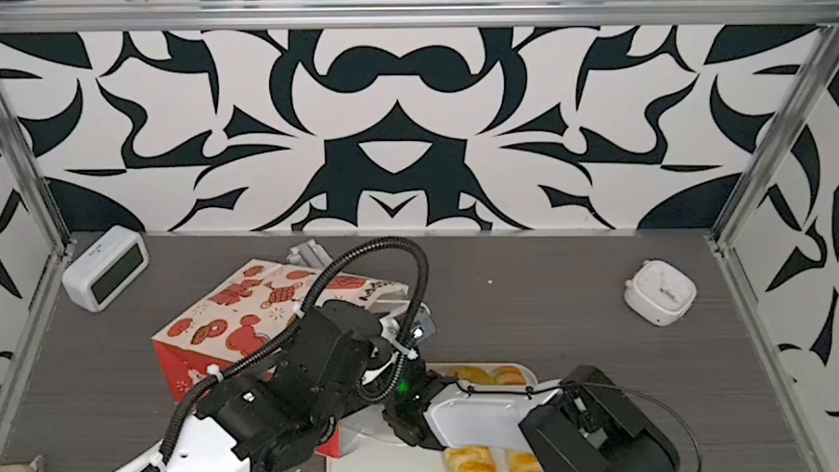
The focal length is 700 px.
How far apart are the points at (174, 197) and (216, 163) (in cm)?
11.0
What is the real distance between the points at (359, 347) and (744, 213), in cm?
92.7
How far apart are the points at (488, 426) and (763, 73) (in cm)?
73.7
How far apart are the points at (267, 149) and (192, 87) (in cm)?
15.1
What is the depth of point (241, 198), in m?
1.216
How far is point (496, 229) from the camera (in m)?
1.278
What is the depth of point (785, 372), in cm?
111.2
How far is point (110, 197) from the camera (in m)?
1.216
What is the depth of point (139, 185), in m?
1.195
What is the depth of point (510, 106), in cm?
108.8
